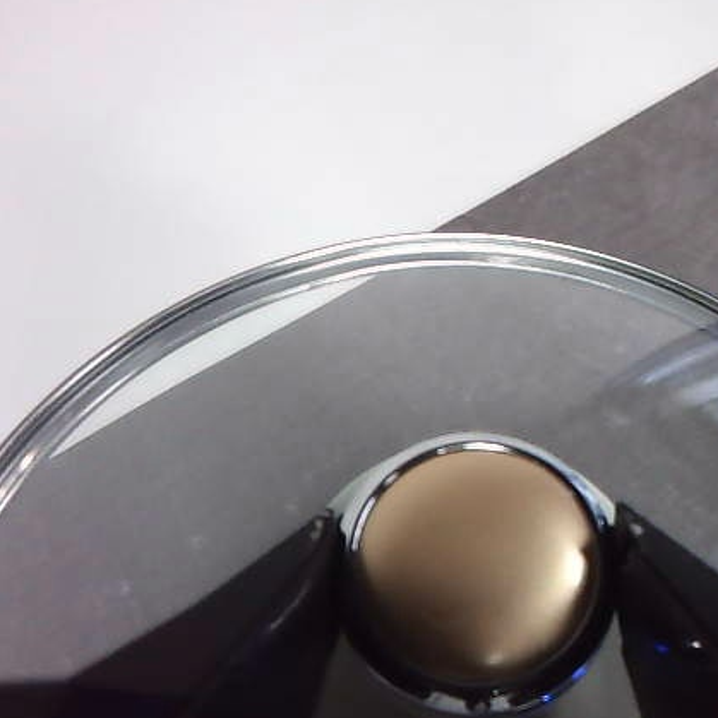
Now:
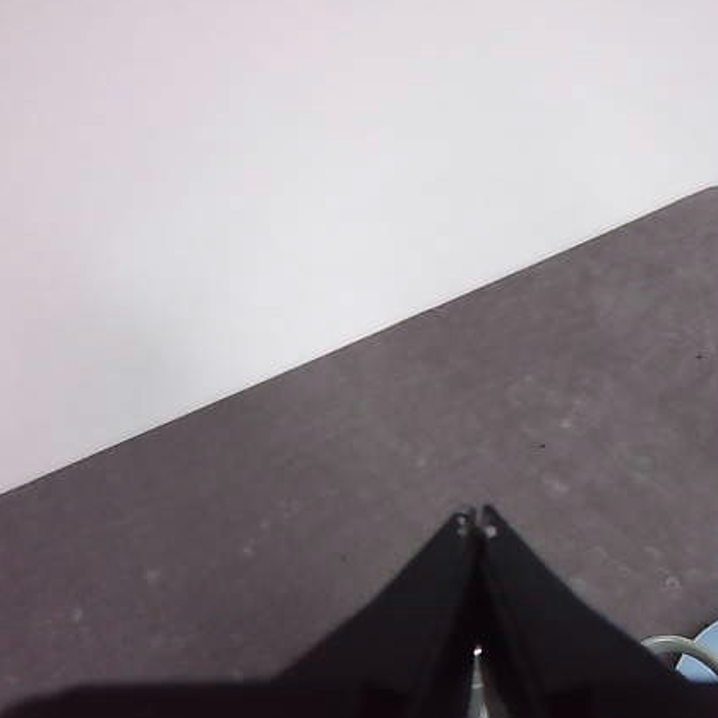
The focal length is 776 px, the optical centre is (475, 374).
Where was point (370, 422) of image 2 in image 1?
[408, 355]
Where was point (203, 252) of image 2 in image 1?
[204, 186]
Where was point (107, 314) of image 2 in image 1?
[111, 266]
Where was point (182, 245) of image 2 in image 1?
[180, 181]
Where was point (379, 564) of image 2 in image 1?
hidden
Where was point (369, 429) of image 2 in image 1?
[407, 363]
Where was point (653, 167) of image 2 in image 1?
[705, 22]
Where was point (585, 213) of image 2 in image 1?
[629, 87]
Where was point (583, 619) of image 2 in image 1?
on the gripper
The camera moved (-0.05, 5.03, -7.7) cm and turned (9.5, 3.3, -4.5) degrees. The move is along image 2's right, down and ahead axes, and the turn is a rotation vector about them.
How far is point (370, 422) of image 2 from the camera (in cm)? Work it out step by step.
Same point in image 1: (408, 355)
Lens distortion: small
Without the rotation = (408, 355) rotated by (-9.5, -3.3, 4.5) degrees = (358, 478)
Parallax in y = 478 - 422 = 56 px
Pixels from centre = 478 - 374 = 104 px
Depth = (focal length * move down - pixels from centre * move ahead) / parallax = (776 * 5.03 - 104 * (-7.7)) / 56 = (3903.28 - (-800.8)) / 56 = 4704.08 / 56 = 84.0 cm
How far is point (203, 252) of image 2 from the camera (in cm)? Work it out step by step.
Same point in image 1: (204, 186)
Lens distortion: small
Without the rotation = (204, 186) rotated by (-9.5, -3.3, 4.5) degrees = (172, 293)
Parallax in y = 293 - 252 = 41 px
Pixels from centre = 293 - 374 = -81 px
Depth = (focal length * move down - pixels from centre * move ahead) / parallax = (776 * 5.03 - (-81) * (-7.7)) / 41 = (3903.28 - 623.7) / 41 = 3279.58 / 41 = 80.0 cm
